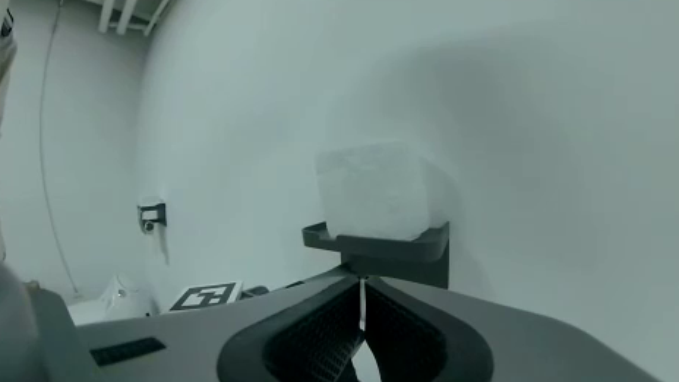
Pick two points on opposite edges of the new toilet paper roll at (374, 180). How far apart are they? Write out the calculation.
Actual size ≈ 9.6 cm
Edge pixels: (368, 146), (385, 239)
Size in pixels = √((385 - 368)² + (239 - 146)²) = 95 px
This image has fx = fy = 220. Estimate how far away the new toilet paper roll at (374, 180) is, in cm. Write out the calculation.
Distance from the camera = focal length × actual size / size in pixels = 220 × 9.6 / 95 = 22.2 cm
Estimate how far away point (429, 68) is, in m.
0.282
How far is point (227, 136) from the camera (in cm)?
49.3
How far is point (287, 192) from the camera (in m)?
0.387
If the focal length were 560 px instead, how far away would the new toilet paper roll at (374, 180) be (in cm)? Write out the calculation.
Distance from the camera = focal length × actual size / size in pixels = 560 × 9.6 / 95 = 56.6 cm
